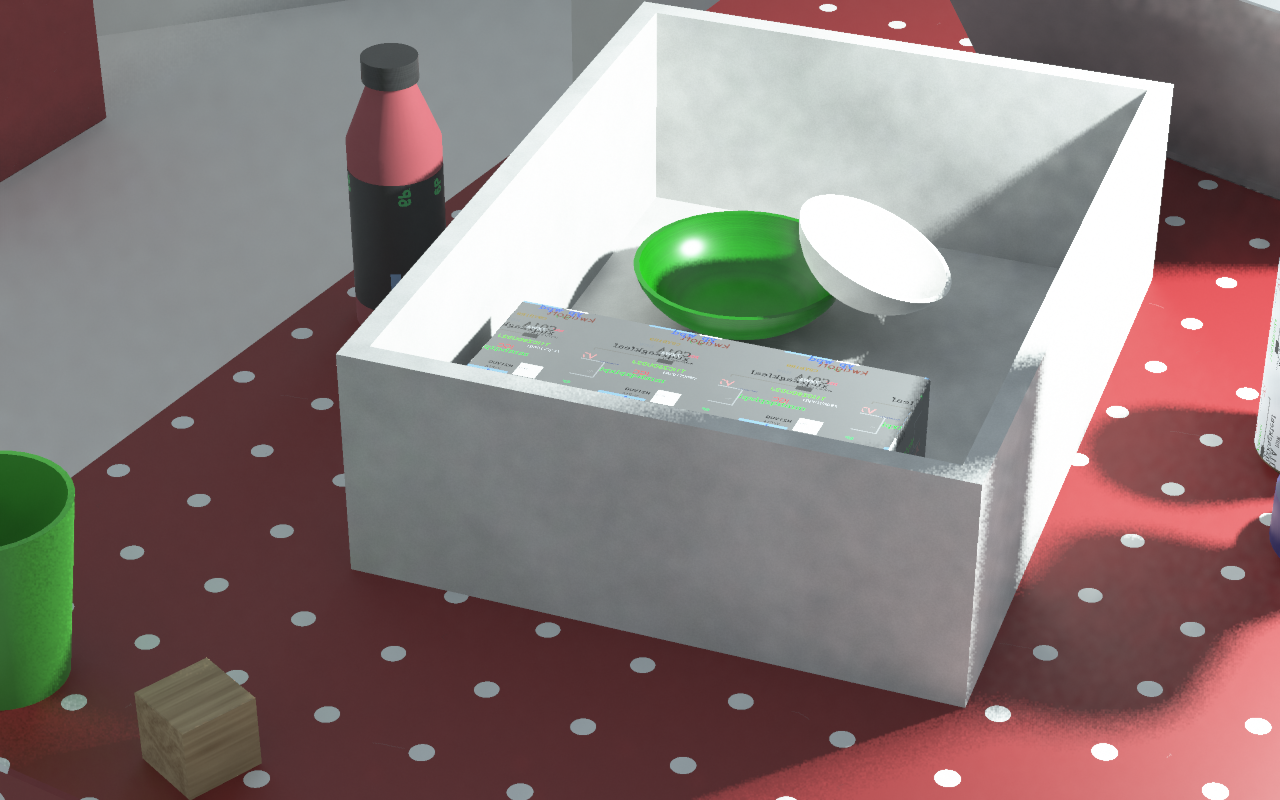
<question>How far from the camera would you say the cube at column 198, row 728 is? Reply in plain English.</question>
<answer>From the lens, the cube at column 198, row 728 is about 1.19 meters away.</answer>
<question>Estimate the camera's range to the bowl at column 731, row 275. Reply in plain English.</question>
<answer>Measured from the camera, the bowl at column 731, row 275 is 1.56 meters away.</answer>
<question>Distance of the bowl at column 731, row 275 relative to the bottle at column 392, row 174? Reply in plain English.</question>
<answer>The Euclidean distance from the bottle at column 392, row 174 to the bowl at column 731, row 275 measures 0.21 meters.</answer>
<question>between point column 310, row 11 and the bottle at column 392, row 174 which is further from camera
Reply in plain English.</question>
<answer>Of the pair point column 310, row 11 and the bottle at column 392, row 174, the one farther out is point column 310, row 11.</answer>
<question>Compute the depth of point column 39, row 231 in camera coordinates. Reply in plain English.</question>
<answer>The distance from the camera to point column 39, row 231 is 3.39 meters.</answer>
